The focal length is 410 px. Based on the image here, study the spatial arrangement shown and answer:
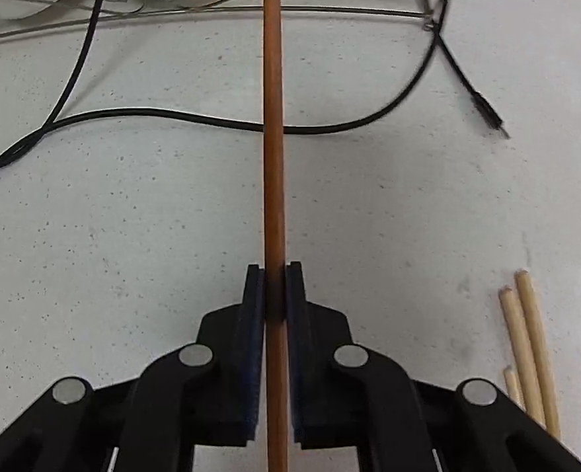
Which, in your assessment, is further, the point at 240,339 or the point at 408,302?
the point at 408,302

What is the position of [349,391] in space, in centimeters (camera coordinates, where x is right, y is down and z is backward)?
(1.2, 3.1, -7.6)

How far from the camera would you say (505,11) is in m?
0.216

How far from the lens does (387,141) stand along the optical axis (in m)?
0.197

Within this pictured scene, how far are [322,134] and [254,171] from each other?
3.8cm

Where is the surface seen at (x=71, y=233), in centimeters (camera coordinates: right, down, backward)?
(-10.9, 0.2, -18.2)

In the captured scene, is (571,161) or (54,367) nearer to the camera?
(54,367)

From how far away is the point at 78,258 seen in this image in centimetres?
18.0

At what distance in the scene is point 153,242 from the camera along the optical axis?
0.184 meters

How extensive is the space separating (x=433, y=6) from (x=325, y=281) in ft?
0.594

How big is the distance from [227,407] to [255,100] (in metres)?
0.162

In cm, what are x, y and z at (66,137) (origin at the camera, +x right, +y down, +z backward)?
(-12.1, -5.0, -19.0)

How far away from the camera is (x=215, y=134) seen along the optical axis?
19.4 cm

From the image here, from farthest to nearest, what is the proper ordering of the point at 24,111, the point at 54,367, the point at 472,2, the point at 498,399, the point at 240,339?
the point at 472,2
the point at 24,111
the point at 54,367
the point at 240,339
the point at 498,399

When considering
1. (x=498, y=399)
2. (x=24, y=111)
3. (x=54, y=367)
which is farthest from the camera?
(x=24, y=111)

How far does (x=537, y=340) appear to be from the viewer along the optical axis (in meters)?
0.180

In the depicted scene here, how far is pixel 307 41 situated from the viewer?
0.205 metres

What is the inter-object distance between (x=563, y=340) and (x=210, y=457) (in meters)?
0.190

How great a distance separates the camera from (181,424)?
0.063 meters

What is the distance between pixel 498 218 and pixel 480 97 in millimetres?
67

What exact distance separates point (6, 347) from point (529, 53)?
35.5 centimetres

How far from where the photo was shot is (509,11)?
0.217 m
